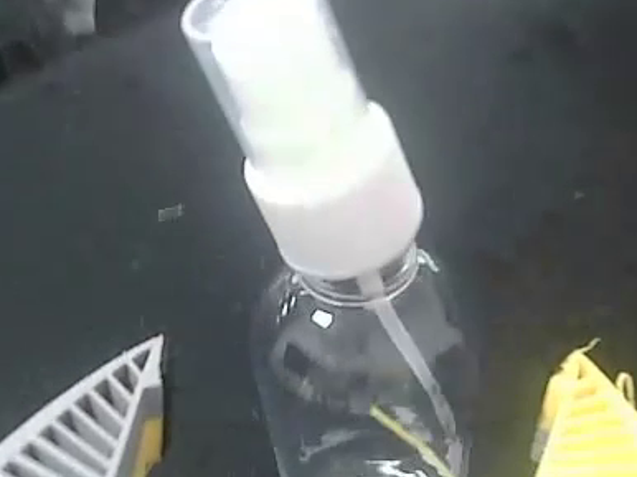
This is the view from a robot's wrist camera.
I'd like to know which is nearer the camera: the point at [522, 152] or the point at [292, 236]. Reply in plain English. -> The point at [292, 236].
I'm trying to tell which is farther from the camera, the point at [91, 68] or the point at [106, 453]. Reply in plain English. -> Looks like the point at [91, 68].
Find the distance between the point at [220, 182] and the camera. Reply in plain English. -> About 13.1 inches.
